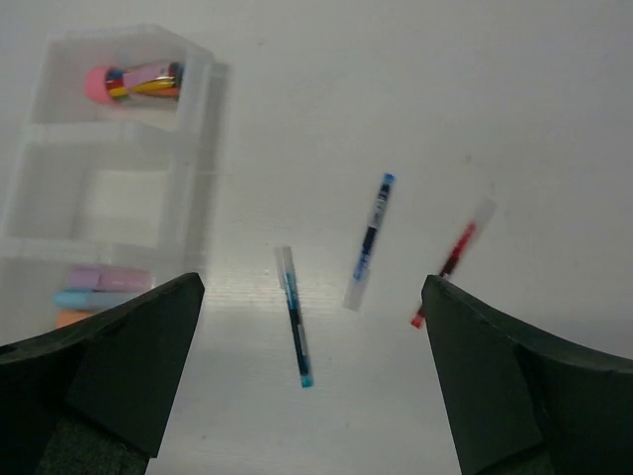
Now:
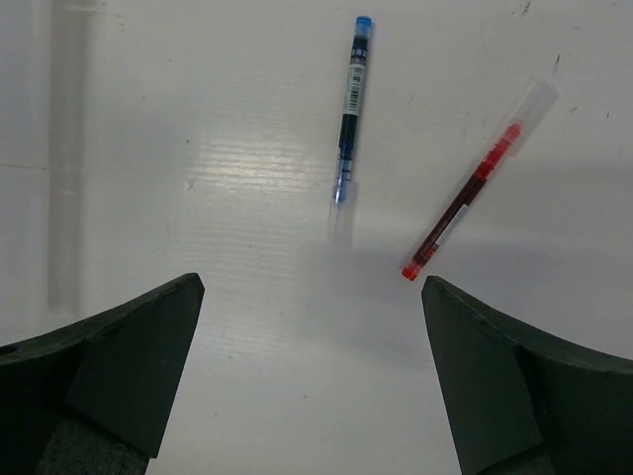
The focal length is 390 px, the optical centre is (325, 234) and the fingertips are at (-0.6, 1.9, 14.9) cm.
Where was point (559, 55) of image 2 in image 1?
[494, 182]
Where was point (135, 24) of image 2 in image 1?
[239, 179]
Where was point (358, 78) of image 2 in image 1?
[380, 207]
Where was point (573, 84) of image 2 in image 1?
[505, 198]
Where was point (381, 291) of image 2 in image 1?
[397, 339]
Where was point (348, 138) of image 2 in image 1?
[368, 241]
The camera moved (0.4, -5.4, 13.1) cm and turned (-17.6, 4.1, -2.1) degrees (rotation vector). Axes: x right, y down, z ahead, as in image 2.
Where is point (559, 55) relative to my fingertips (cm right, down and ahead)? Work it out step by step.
Same point in image 1: (494, 182)
Lens distortion: small
Without the rotation = (494, 182) rotated by (17.6, -4.1, 2.1) degrees = (479, 61)
Disparity in x = 479 − 559 = -80 px
Pixels from centre = 479 − 325 = 154 px
Depth = (focal length × move right − pixels from centre × move ahead) / disparity = (390 × 0.4 − 154 × 13.1) / (-80) = (156 − 2017.4) / (-80) = -1861.4 / (-80) = 23.3 cm
Right of the camera ≈ 14.2 cm
Down from the camera ≈ -10.8 cm
Offset = (right, down, depth) − fingertips = (14.2, -10.8, 23.3) − (-0.6, 1.9, 14.9) = (14.8, -12.7, 8.4) cm
Is that point where the fingertips would close? no
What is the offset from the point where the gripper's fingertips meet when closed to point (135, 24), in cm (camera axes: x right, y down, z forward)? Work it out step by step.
Same point in image 1: (239, 179)
Lens distortion: small
Without the rotation = (239, 179) rotated by (17.6, -4.1, 2.1) degrees = (203, 40)
Disparity in x = 203 − 135 = 68 px
Pixels from centre = 203 − 325 = -122 px
Depth = (focal length × move right − pixels from centre × move ahead) / disparity = (390 × 0.4 − (-122) × 13.1) / 68 = (156 − (-1598.2)) / 68 = 1754.2 / 68 = 25.8 cm
Right of the camera ≈ -12.8 cm
Down from the camera ≈ -14.1 cm
Offset = (right, down, depth) − fingertips = (-12.8, -14.1, 25.8) − (-0.6, 1.9, 14.9) = (-12.2, -16.0, 10.9) cm
Is that point where the fingertips would close? no
